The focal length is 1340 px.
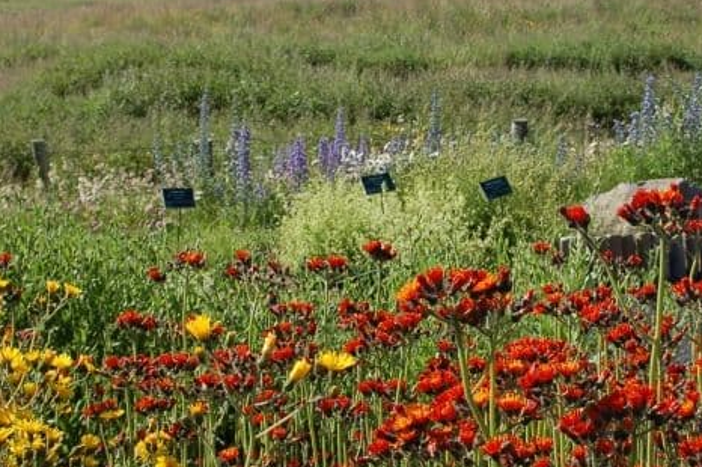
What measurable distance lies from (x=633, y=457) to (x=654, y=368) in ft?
0.62

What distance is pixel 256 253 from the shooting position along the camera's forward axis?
732cm

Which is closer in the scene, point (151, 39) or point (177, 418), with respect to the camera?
point (177, 418)

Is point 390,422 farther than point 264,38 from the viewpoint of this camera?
No

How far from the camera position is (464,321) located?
88.8 inches

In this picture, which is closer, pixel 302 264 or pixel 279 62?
pixel 302 264

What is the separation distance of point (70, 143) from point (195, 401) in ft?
33.4

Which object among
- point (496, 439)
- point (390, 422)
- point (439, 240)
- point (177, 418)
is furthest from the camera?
point (439, 240)

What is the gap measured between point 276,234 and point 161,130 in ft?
16.9

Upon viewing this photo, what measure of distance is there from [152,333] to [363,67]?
497 inches

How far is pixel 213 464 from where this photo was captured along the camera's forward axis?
290cm

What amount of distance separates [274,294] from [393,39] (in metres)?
16.3

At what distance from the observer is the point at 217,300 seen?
5.96 meters

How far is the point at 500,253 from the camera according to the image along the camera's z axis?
25.1ft

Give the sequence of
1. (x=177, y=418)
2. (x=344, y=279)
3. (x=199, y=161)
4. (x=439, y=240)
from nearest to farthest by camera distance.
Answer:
1. (x=177, y=418)
2. (x=344, y=279)
3. (x=439, y=240)
4. (x=199, y=161)

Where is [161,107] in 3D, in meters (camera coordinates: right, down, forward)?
(-2.10, -1.40, 14.97)

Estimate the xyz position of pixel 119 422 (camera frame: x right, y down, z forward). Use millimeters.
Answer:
(-814, 665, 4819)

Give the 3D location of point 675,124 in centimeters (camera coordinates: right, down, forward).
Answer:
(264, -89, 1079)

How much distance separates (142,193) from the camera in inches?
411

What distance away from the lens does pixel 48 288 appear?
376cm

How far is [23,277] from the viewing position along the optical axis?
5.75 metres

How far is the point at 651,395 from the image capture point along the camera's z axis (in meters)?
2.34

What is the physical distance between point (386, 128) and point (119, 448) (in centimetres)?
967
